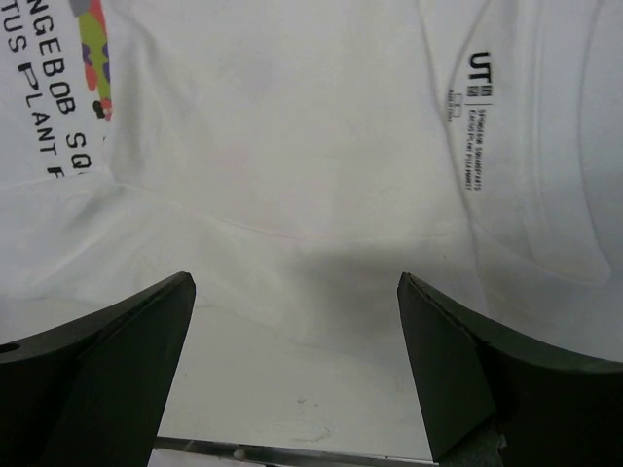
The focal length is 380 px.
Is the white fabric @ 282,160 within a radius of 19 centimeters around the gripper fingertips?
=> Yes.
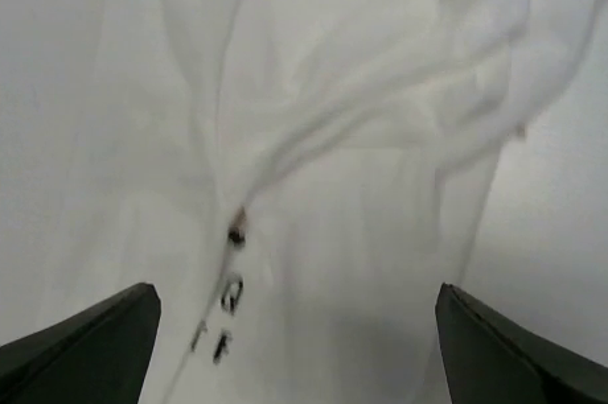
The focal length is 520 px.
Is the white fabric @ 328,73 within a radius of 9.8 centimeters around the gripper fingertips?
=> No.
